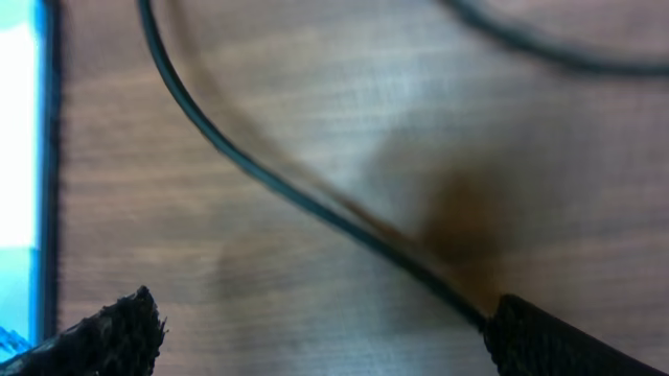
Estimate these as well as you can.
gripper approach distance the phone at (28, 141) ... 5.2 cm
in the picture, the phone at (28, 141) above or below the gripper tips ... Above
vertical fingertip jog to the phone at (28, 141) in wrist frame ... 3.3 cm up
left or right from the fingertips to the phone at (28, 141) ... Left
